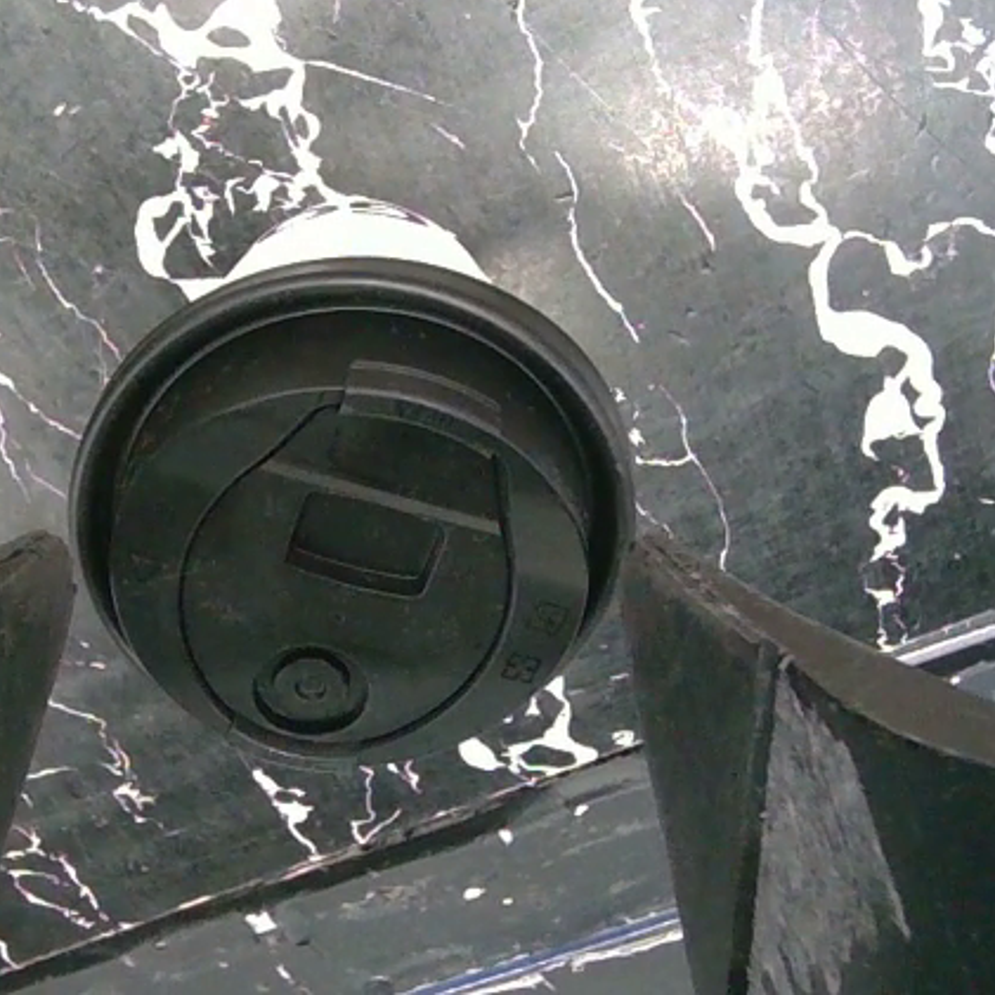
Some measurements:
To fit around the lid near (350, 499), the fingers should spread 8.5 cm.
The lid near (350, 499) lies at roughly 14.4 cm from the camera.
